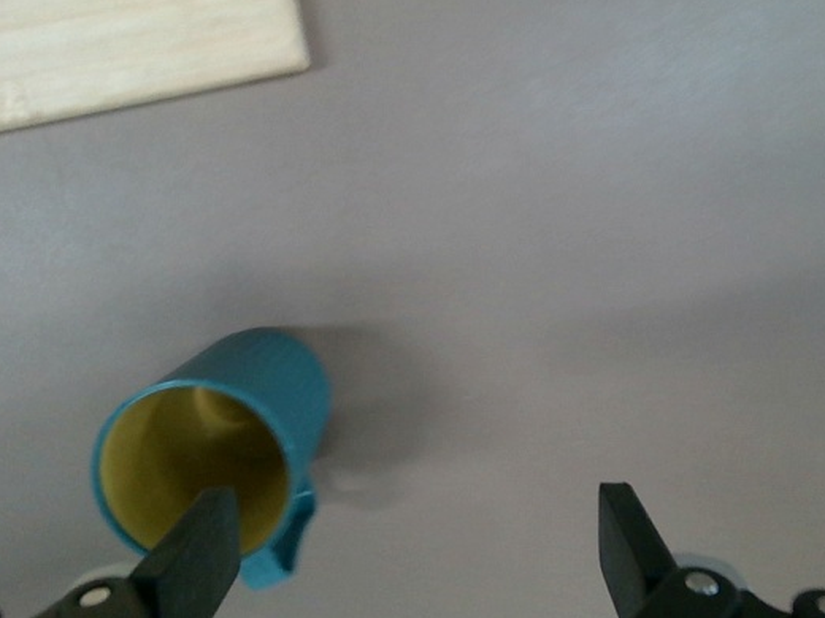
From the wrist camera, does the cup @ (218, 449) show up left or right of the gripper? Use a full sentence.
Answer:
From the hand's current position, the cup @ (218, 449) is to the left.
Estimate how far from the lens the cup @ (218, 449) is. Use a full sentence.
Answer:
The cup @ (218, 449) lies at roughly 0.321 m from the camera.
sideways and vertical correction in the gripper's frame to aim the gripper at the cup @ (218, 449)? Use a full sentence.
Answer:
Aligning the claw with the cup @ (218, 449) in the gripper frame takes 0.114 m left and 0.052 m down.
